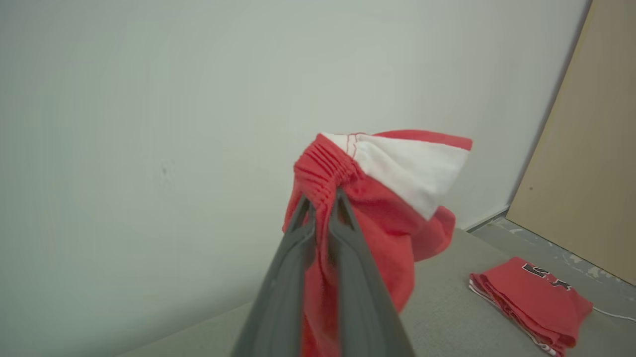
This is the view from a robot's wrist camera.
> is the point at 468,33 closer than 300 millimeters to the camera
No.
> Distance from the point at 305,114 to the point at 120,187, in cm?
Roughly 34.7 centimeters.
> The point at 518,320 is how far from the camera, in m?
Roughly 0.413 meters.
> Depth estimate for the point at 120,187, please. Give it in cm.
Roughly 38.6 centimeters.
